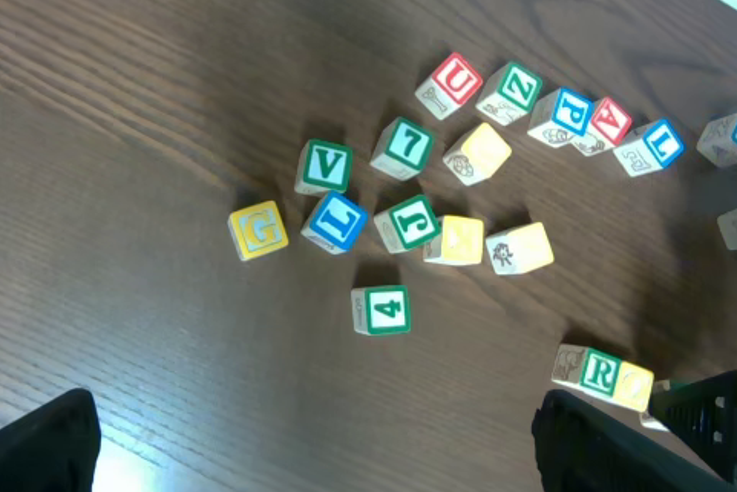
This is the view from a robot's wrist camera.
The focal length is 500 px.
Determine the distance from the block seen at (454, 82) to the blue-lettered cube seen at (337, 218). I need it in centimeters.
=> Approx. 13.2cm.
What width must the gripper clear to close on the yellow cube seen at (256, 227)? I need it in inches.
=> Approx. 1.2in.
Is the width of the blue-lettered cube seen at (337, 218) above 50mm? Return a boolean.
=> False
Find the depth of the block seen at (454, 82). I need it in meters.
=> Approx. 0.351m.
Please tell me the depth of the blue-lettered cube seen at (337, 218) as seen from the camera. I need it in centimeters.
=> Approx. 32.2cm.
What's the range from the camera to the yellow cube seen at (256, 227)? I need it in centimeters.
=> Approx. 31.1cm.
